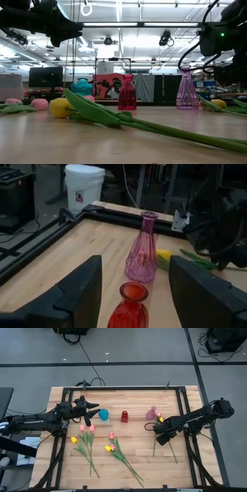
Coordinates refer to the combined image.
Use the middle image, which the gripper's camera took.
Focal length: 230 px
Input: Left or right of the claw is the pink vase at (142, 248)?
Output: Right.
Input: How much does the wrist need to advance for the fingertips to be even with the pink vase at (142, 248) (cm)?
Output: About 34.2 cm.
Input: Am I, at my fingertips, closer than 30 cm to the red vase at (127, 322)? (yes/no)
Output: Yes.
